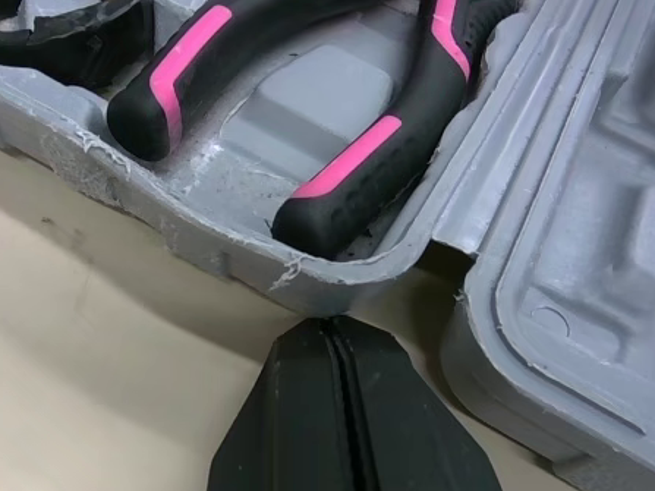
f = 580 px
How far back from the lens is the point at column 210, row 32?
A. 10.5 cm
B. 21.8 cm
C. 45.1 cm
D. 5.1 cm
A
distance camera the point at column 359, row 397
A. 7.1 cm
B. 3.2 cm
A
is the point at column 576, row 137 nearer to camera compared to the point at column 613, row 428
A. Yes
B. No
B
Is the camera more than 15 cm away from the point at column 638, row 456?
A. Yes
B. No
B
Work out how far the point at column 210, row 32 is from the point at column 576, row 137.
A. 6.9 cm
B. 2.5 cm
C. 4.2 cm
A
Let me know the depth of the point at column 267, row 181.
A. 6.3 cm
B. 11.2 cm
B
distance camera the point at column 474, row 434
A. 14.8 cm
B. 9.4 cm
B
